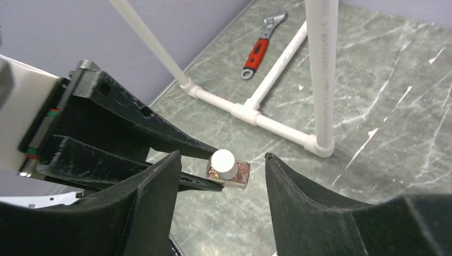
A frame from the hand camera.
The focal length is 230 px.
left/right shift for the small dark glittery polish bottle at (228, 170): 5mm to the right
